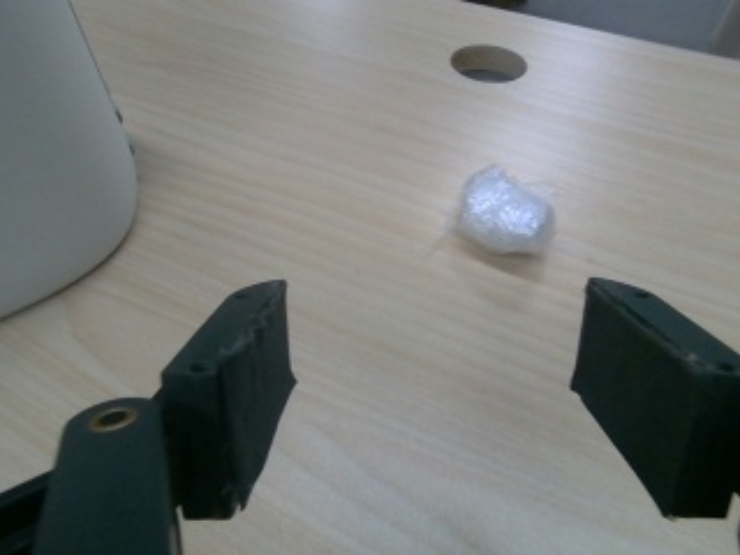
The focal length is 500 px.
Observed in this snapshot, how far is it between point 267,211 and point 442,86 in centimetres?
14.3

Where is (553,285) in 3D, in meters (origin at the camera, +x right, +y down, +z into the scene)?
(0.078, 0.003, 0.210)

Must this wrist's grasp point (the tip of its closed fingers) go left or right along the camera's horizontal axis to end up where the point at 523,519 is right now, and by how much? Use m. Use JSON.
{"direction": "right", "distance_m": 0.035}

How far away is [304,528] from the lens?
6.03 inches

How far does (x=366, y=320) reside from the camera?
0.20 meters

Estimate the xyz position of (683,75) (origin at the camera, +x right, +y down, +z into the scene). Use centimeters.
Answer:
(20.3, -13.1, 31.6)

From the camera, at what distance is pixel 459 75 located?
31.4 centimetres

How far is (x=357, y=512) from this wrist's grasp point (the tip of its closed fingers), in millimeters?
81

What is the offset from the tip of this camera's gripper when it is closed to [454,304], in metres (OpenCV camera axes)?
(0.022, 0.004, 0.092)

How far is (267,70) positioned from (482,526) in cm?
28.0

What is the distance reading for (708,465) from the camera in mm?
69

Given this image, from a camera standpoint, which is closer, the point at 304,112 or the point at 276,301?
the point at 276,301

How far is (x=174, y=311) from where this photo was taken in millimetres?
203

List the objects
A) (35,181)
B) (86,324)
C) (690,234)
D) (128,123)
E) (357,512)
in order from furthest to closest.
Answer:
(128,123) > (690,234) > (86,324) > (35,181) > (357,512)

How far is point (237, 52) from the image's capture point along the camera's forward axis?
1.083ft

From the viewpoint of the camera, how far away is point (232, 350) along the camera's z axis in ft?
0.24

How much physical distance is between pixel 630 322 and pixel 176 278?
181mm

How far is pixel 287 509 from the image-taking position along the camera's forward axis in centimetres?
15.7

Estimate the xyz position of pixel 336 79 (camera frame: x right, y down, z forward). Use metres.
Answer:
(-0.020, -0.122, 0.310)

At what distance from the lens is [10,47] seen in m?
0.15

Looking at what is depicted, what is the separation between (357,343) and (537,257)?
0.09 meters

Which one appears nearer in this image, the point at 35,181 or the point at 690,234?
the point at 35,181

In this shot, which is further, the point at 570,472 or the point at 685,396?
the point at 570,472

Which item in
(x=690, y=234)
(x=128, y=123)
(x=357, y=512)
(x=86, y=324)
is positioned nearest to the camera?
(x=357, y=512)

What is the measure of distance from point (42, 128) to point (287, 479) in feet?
0.46

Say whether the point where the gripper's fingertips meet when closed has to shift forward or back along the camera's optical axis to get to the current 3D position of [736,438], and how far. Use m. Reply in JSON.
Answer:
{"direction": "back", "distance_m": 0.045}

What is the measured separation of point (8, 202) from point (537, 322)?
0.646 ft
